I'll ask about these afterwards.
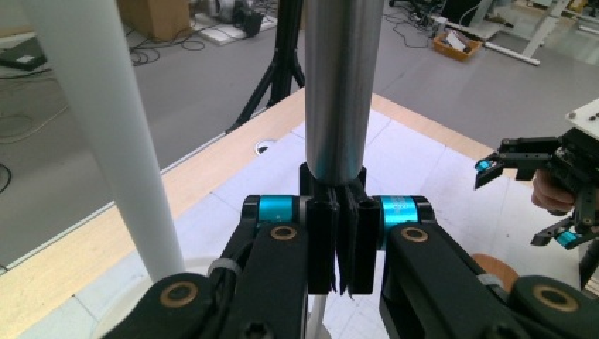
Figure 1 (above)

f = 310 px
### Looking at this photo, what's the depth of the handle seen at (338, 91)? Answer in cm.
8.0

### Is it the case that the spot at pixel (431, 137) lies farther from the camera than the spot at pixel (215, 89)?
No

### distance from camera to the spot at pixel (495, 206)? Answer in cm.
52.0

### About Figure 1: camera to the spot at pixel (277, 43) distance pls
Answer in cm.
142.9

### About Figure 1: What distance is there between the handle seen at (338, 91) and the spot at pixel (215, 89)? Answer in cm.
180.1

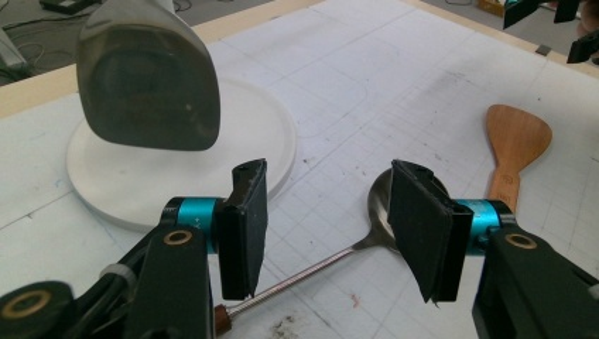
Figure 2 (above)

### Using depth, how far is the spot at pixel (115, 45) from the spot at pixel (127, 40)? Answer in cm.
0.9

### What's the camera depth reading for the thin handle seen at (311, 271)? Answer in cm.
22.4

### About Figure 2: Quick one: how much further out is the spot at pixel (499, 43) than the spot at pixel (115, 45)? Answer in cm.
36.7

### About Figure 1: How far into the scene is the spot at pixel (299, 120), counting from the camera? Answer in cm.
63.4

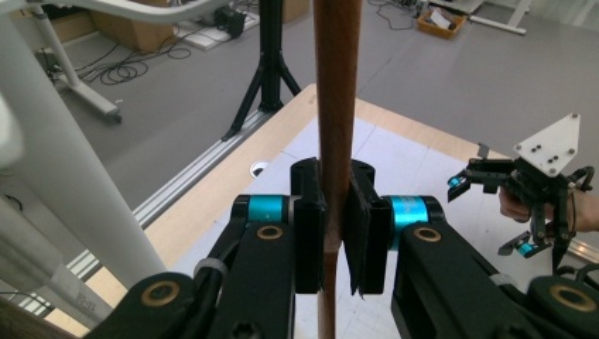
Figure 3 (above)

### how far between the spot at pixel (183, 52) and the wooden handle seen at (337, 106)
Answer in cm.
231.5

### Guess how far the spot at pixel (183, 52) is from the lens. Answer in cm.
209.7

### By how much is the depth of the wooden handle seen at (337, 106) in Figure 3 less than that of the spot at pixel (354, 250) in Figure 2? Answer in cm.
17.2

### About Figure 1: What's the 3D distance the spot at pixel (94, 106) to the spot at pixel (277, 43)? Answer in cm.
145.6

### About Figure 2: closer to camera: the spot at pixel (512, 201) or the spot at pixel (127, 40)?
spot at pixel (127, 40)

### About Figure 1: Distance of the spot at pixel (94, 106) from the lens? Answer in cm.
8.9

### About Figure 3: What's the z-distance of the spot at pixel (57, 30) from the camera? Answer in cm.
200.5

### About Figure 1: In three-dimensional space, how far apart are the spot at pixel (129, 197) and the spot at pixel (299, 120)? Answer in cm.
53.2

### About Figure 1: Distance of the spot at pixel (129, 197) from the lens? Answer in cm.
11.7

